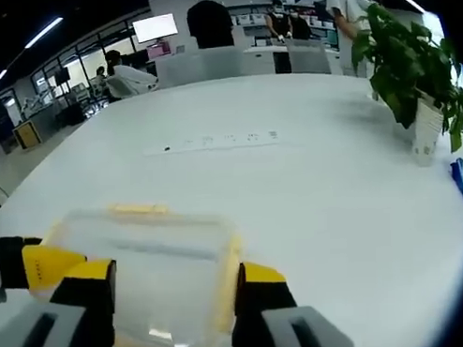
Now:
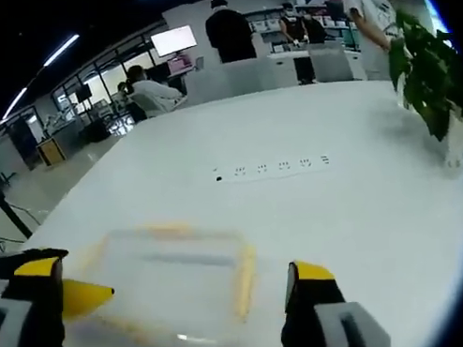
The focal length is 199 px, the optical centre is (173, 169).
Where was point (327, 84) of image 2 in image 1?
[301, 75]
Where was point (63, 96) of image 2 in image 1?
[42, 79]
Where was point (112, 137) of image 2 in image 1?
[87, 120]
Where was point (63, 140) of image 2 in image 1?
[39, 123]
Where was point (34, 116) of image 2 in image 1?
[12, 99]
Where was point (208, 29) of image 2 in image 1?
[189, 18]
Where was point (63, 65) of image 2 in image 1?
[44, 47]
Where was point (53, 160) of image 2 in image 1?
[29, 144]
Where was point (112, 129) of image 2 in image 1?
[88, 113]
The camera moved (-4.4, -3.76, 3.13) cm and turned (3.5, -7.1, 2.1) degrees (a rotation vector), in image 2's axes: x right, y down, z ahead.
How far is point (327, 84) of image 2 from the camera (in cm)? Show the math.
In image 1: (301, 75)
Lens distortion: too large to triangulate
Depth ~ 60.8 cm
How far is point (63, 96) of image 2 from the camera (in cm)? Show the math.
In image 1: (42, 79)
Lens distortion: too large to triangulate
Depth ~ 493.9 cm
